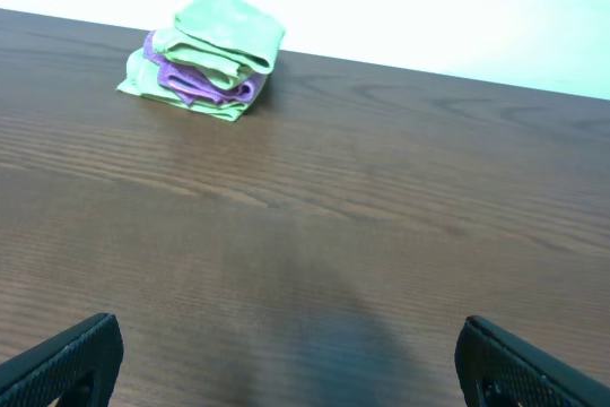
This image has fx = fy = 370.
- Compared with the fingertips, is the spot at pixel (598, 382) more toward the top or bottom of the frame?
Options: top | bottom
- bottom
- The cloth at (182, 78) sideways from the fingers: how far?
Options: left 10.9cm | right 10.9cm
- left 10.9cm
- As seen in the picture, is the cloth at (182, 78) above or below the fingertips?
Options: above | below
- above
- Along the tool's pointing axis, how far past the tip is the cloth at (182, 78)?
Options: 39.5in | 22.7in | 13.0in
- 13.0in
